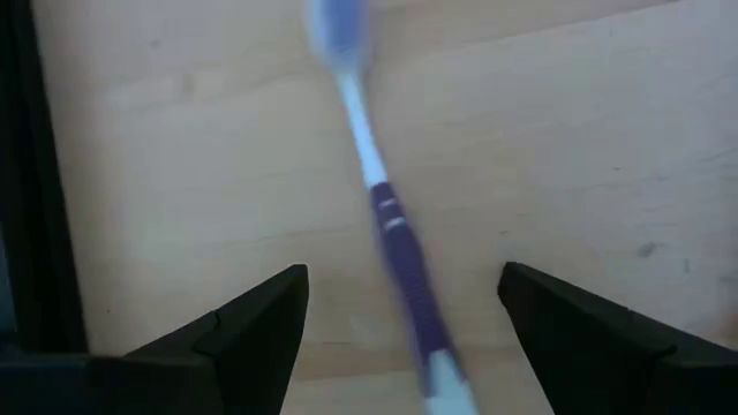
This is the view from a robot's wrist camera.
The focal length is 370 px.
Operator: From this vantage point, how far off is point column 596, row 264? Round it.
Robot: 10 centimeters.
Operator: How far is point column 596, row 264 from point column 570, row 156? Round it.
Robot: 3 centimeters.
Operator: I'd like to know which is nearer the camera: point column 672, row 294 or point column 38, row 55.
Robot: Point column 672, row 294.
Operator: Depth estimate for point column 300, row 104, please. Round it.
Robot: 11 centimeters.
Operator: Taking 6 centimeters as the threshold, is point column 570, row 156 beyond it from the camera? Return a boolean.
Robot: True
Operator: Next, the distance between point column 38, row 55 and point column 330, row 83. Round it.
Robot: 10 centimeters.
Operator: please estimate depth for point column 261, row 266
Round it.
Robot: 11 centimeters.
